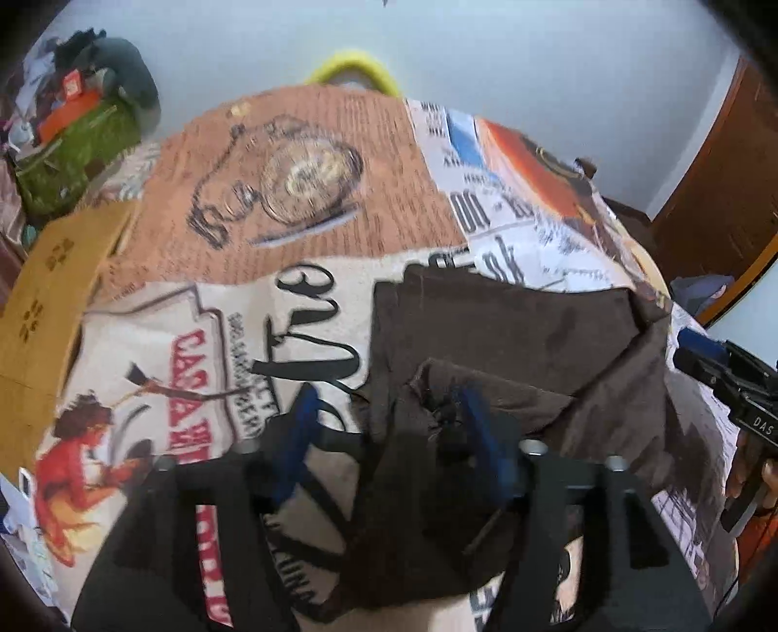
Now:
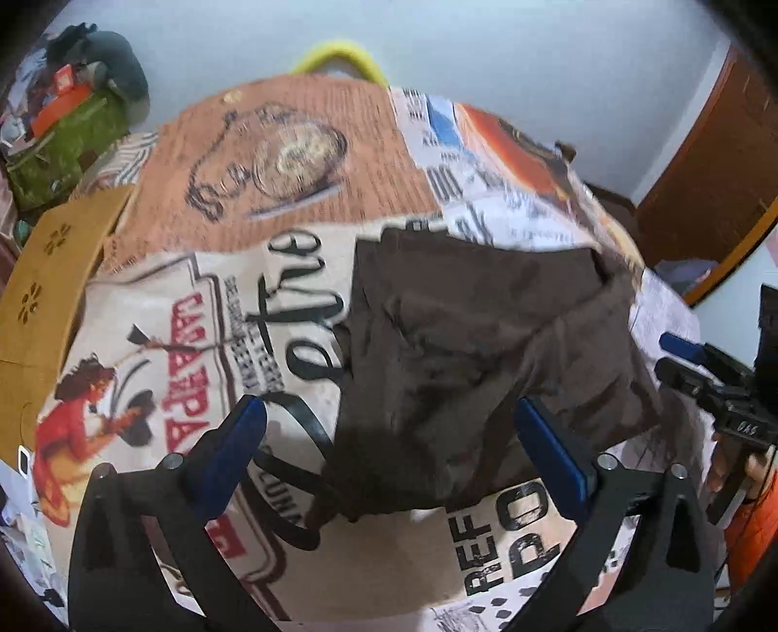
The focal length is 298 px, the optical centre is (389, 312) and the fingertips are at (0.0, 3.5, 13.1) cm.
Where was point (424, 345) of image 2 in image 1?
[455, 421]
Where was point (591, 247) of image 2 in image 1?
[628, 286]
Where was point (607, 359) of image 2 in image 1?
[646, 423]
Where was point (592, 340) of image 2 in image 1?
[632, 404]
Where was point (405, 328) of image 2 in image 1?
[434, 402]
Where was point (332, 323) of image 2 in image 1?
[348, 381]
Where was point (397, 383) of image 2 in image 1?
[424, 466]
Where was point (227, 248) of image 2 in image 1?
[232, 279]
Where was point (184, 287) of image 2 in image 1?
[185, 322]
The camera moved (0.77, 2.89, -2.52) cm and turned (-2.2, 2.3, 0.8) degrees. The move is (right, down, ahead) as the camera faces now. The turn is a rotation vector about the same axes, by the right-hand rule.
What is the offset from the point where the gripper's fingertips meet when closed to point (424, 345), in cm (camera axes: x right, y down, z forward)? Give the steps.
In image 1: (455, 421)
Lens distortion: too large to triangulate
Depth ≈ 16.6 cm
Right of the camera = (x - centre x) · depth / focal length = (424 - 389) · 16.6 / 298 = 1.9 cm
Down from the camera = (y - centre y) · depth / focal length = (345 - 312) · 16.6 / 298 = 1.8 cm
Offset = (right, down, depth) - fingertips = (1.9, 1.8, 16.6) - (0.0, 3.5, 13.1) = (1.9, -1.7, 3.5) cm
Is that point where the fingertips would close? no
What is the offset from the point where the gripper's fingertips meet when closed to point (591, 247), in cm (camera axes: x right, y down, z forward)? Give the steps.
In image 1: (628, 286)
Lens distortion: too large to triangulate
Depth ≈ 22.5 cm
Right of the camera ≈ 18.7 cm
Down from the camera ≈ -6.1 cm
Offset = (right, down, depth) - fingertips = (18.7, -6.1, 22.5) - (0.0, 3.5, 13.1) = (18.7, -9.6, 9.4) cm
Is that point where the fingertips would close? no
